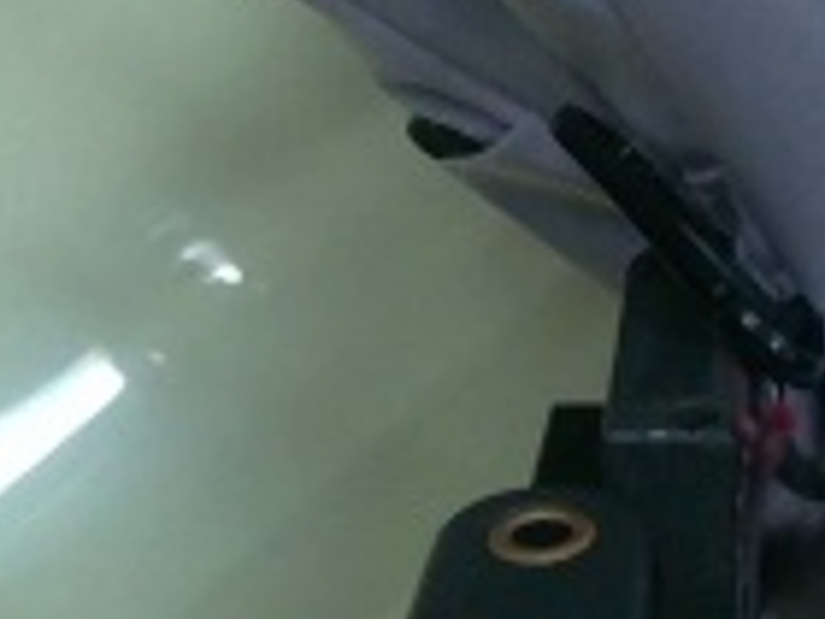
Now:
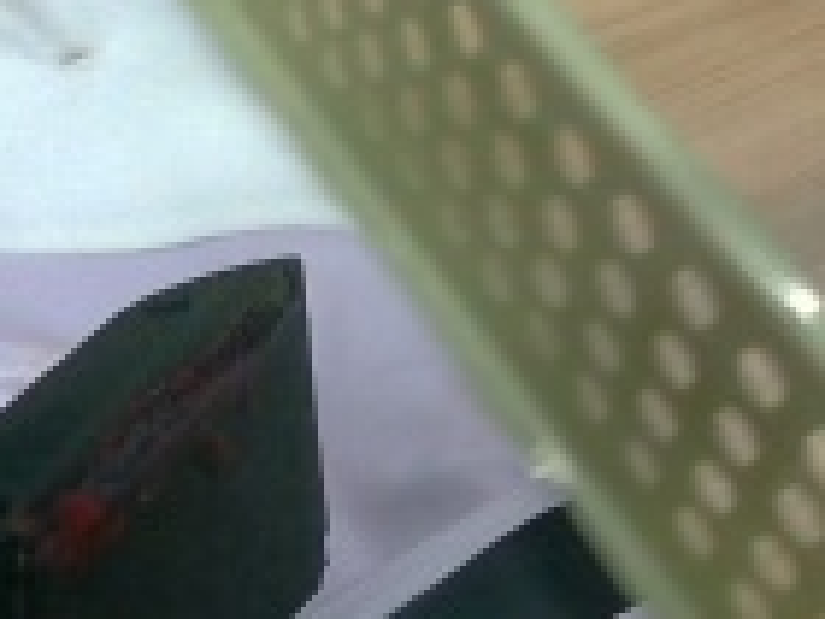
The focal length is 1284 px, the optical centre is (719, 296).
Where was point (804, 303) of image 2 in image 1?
out of view
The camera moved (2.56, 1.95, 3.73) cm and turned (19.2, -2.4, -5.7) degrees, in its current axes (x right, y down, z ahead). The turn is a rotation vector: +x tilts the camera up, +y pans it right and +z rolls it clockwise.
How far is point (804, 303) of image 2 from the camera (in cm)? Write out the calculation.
Same point in image 1: out of view, so can't triangulate
Depth ≈ 16.5 cm
